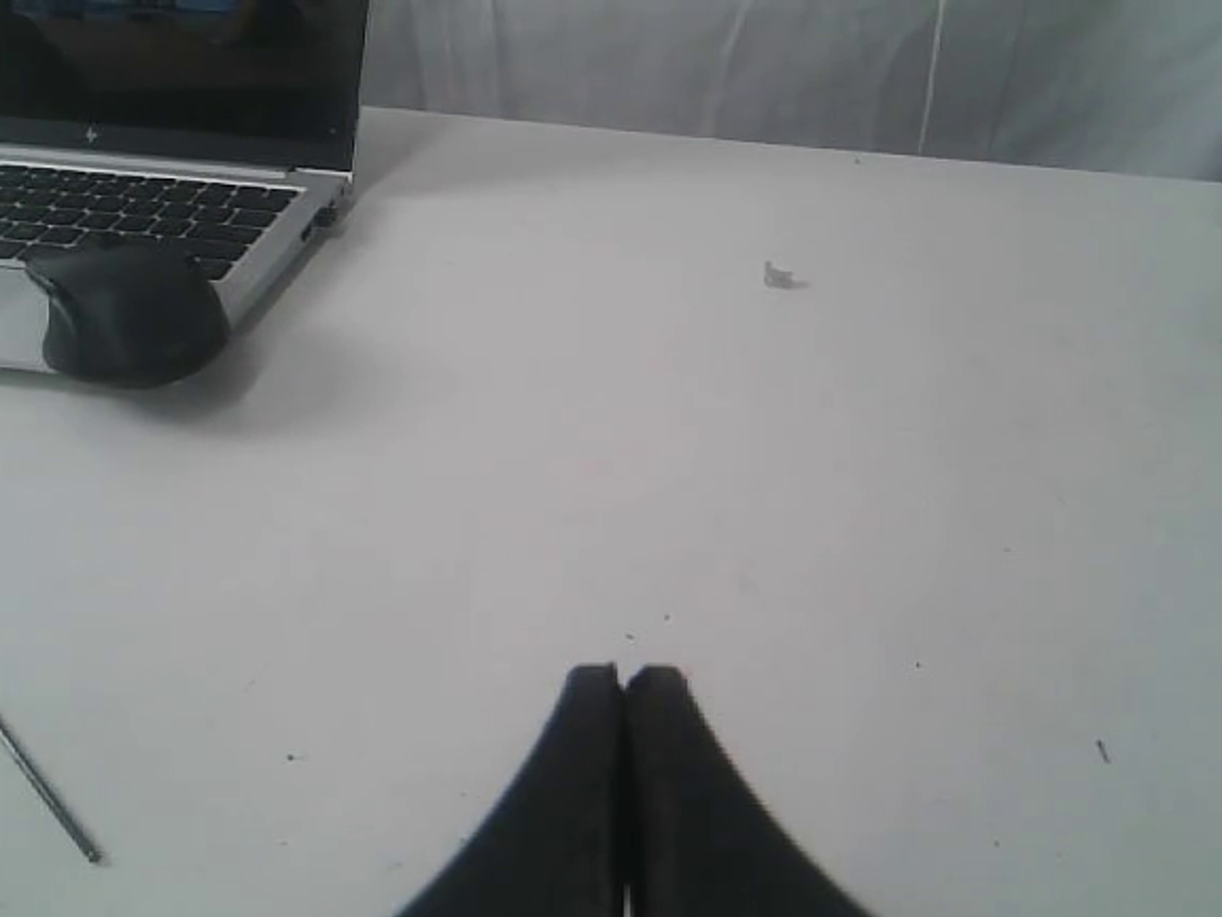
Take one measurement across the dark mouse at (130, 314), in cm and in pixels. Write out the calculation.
Physical size: about 5.4 cm
Edges: (120, 247), (141, 388)
Size in the image = sqrt((141 - 120)^2 + (388 - 247)^2) = 143 px
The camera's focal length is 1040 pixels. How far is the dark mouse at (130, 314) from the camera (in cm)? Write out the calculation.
Distance from the camera = focal length * physical size / size in the image = 1040 * 5.4 / 143 = 39.3 cm
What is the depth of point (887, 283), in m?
0.532
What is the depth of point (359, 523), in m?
0.360
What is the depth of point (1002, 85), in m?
0.680
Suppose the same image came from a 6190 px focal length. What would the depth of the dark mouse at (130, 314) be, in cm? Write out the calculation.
Distance from the camera = focal length * physical size / size in the image = 6190 * 5.4 / 143 = 233.7 cm
